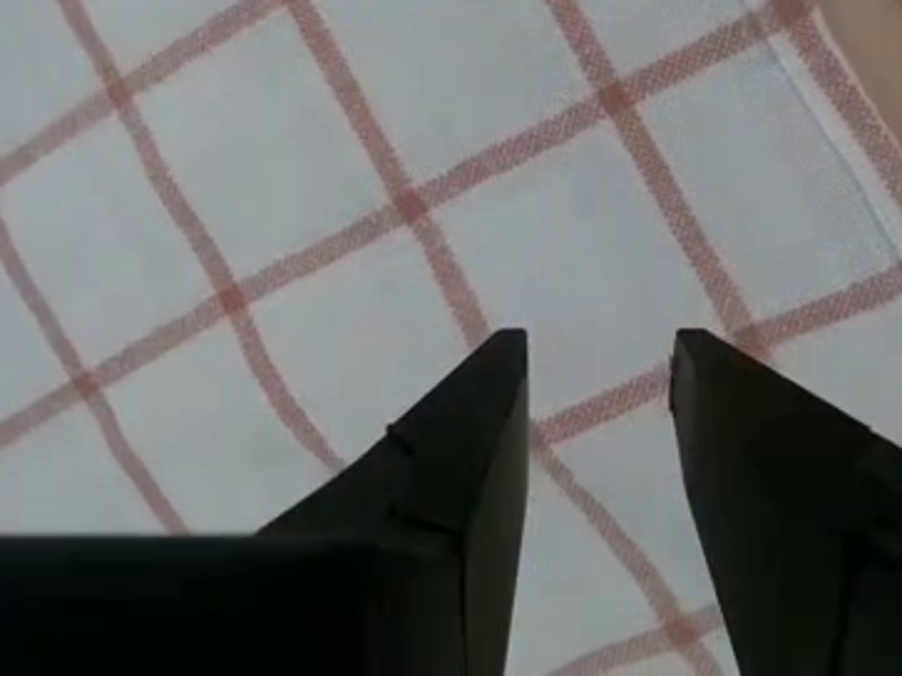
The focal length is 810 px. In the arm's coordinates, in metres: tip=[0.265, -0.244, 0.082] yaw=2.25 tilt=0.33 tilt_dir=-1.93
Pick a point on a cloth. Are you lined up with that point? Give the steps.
Cloth: pixel (274, 80)
Going straight down, the gripper lands at: (638, 281)
Gap right in the picture ≈ -0.093 m
Gap up in the picture ≈ 0.050 m
Picture right, in the arm's axes = (cos(yaw), sin(yaw)) = (cos(2.25), sin(2.25)) = (-0.628, 0.778)
Picture up, in the arm's axes = (-sin(yaw), cos(yaw)) = (-0.778, -0.628)
Move = gap right * picture right + gap up * picture up = -0.093 * (-0.628, 0.778) + 0.050 * (-0.778, -0.628) = (0.020, -0.104) m
New position = tip + move = (0.265, -0.244) + (0.020, -0.104) = (0.285, -0.348) m
Length of the move = sqrt(0.020^2 + (-0.104)^2) = 0.106 m
Lined up (within 0.02 m)? 0.106 >= 0.02, so no
